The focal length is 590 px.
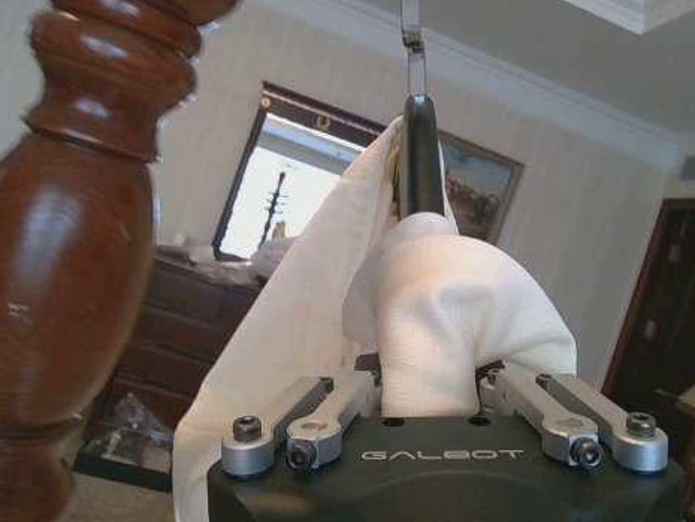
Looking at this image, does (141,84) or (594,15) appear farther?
(594,15)

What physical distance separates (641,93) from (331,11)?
1775 millimetres

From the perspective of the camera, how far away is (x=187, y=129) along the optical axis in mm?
3197

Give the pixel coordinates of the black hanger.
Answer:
[420, 156]

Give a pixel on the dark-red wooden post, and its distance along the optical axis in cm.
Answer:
(78, 195), 26.5 cm

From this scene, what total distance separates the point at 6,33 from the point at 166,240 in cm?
130.3

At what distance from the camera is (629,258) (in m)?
3.580

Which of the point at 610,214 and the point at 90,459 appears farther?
the point at 610,214

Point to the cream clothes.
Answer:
[443,314]

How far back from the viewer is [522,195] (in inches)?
136.26

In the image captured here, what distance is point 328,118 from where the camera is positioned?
3.235 m

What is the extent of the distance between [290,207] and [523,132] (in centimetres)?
145.2

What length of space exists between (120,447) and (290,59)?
2105mm

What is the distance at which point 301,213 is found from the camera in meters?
3.286

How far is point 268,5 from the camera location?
10.452ft

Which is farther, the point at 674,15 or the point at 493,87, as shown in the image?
the point at 493,87

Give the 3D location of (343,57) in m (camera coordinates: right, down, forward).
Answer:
(-0.022, -1.141, 3.261)

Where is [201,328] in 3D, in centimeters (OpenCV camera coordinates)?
(-67.5, 31.0, 282.1)

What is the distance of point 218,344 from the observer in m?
2.802

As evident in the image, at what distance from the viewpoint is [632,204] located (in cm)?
355.4
